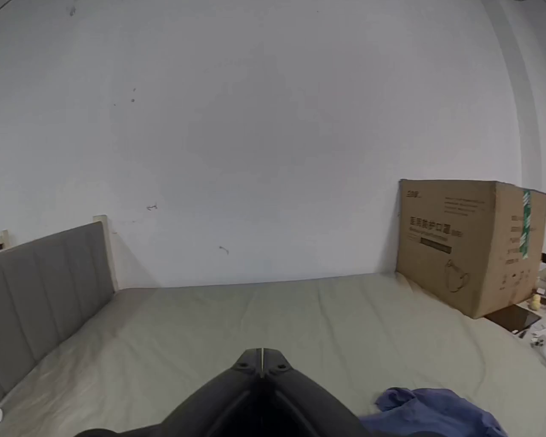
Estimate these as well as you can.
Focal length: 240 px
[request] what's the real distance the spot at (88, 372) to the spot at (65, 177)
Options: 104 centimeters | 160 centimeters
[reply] 104 centimeters
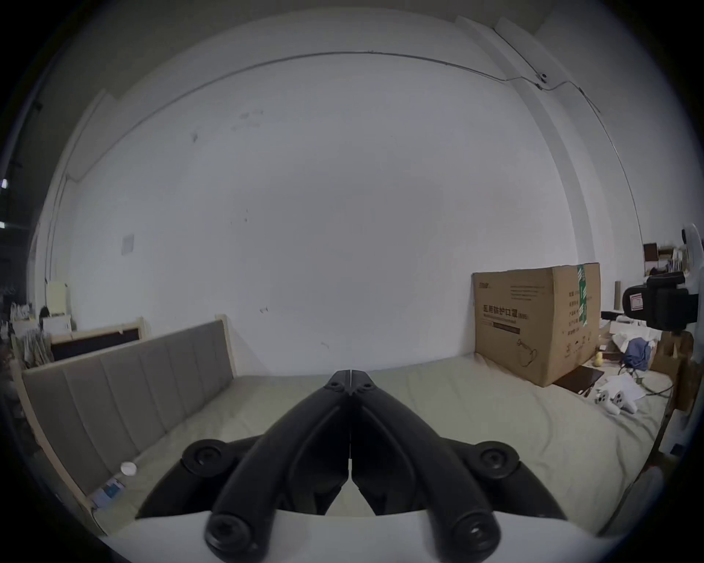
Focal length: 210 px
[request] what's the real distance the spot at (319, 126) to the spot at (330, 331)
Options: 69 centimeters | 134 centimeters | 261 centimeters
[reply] 134 centimeters
